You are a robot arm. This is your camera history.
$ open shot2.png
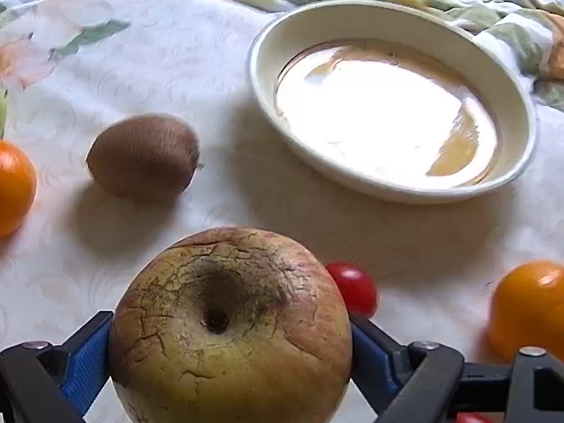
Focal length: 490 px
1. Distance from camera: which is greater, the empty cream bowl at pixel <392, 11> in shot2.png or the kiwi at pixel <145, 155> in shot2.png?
the empty cream bowl
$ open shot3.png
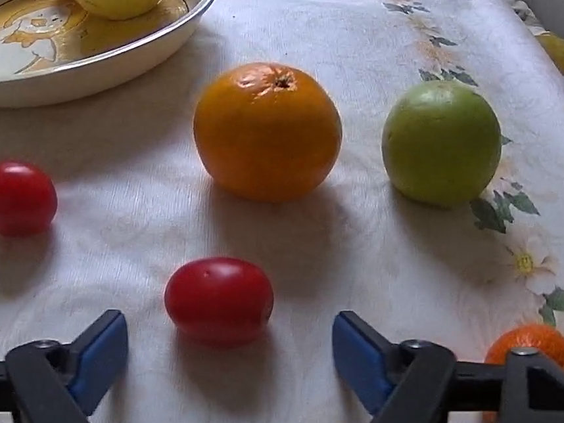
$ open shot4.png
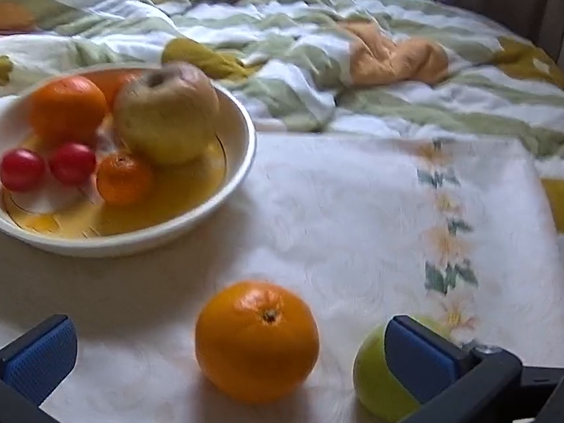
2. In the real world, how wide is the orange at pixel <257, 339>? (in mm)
approximately 56mm
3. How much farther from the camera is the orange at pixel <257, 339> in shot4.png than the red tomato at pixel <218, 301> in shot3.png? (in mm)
60mm
